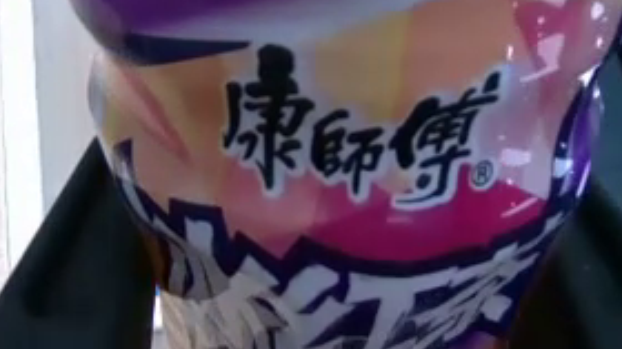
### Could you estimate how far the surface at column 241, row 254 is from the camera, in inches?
The z-distance from the camera to the surface at column 241, row 254 is 3.0 inches.

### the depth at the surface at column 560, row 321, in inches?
In camera coordinates, the surface at column 560, row 321 has a depth of 3.4 inches.

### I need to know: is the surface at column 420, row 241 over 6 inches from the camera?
no

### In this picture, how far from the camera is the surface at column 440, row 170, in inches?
The z-distance from the camera to the surface at column 440, row 170 is 2.7 inches.

